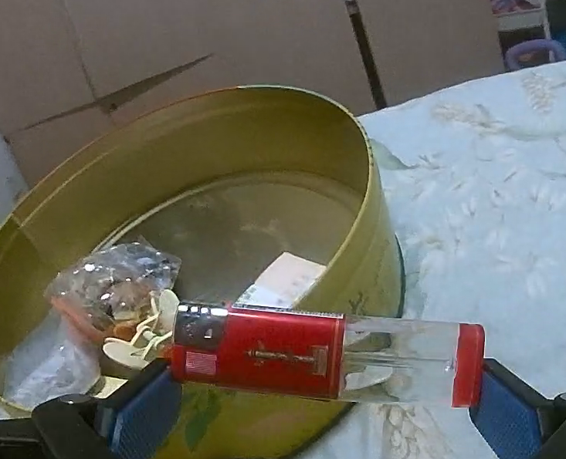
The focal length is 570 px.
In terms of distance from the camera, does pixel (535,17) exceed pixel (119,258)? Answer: Yes.
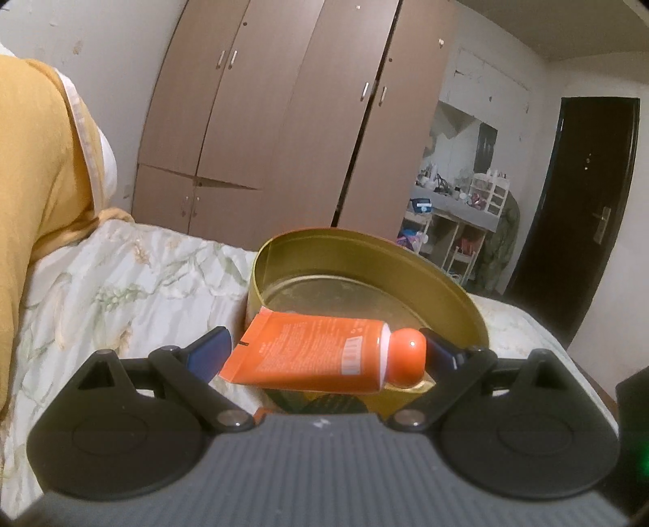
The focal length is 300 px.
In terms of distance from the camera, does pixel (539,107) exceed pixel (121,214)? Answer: Yes.
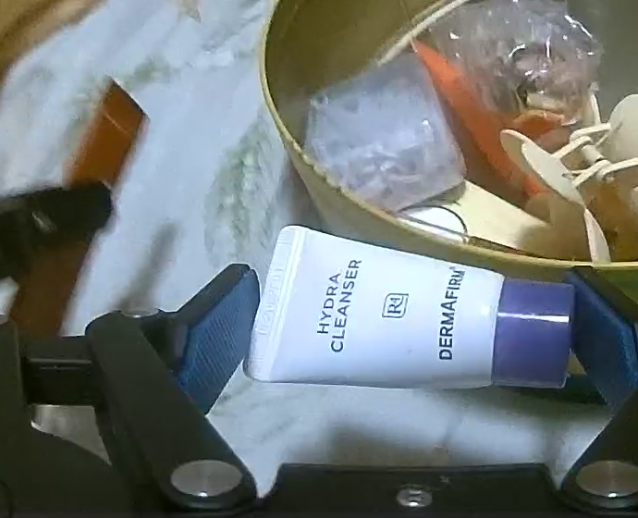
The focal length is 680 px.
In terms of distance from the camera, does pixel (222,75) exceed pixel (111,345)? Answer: Yes.
